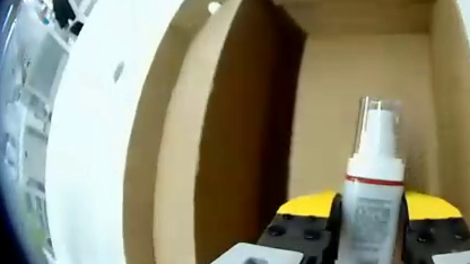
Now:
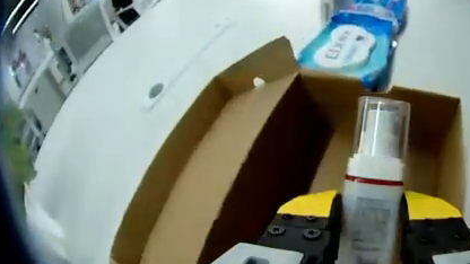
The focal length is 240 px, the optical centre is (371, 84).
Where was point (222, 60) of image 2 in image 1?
[175, 10]
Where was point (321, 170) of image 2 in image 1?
[302, 78]
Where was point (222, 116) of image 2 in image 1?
[185, 61]
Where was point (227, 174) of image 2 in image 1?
[197, 111]
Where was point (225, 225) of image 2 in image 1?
[209, 174]
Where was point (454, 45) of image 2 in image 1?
out of view
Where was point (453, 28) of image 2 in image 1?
out of view
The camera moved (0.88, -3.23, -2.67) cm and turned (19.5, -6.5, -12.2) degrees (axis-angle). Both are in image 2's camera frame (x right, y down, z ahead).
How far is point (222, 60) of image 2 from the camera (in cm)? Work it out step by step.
In image 1: (175, 10)
Lens distortion: too large to triangulate
Depth ≈ 37.8 cm
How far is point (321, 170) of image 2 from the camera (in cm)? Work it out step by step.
In image 1: (302, 78)
Lens distortion: too large to triangulate
Depth ≈ 24.5 cm
